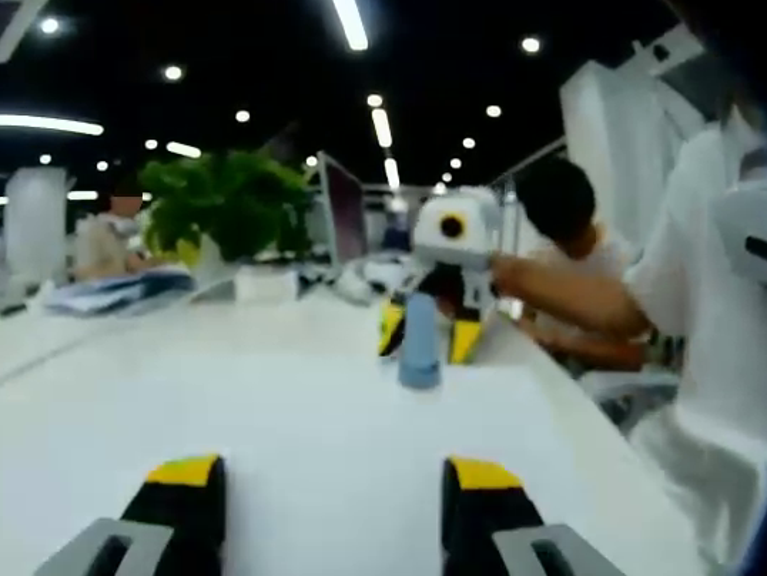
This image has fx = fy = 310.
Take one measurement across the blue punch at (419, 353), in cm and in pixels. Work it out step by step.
Real size ≈ 6.6 cm
Edge pixels: (419, 292), (419, 388)
Size in the image = 388 - 292 = 96 px
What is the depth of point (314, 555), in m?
0.079
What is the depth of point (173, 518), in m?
0.060
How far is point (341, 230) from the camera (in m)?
0.585
